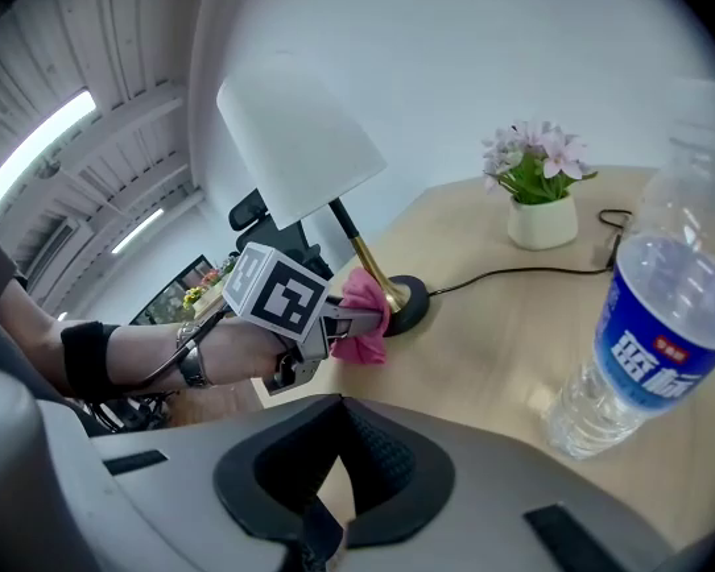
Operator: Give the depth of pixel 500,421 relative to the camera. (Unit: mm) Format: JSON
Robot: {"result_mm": 144}
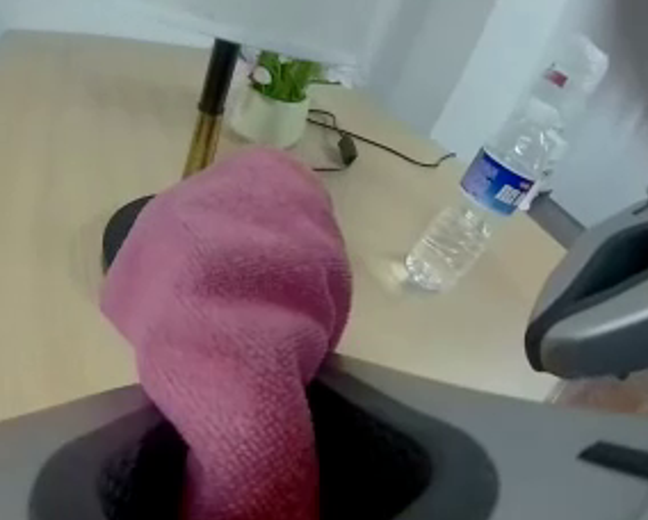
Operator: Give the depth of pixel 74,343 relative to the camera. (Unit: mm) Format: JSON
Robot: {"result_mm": 197}
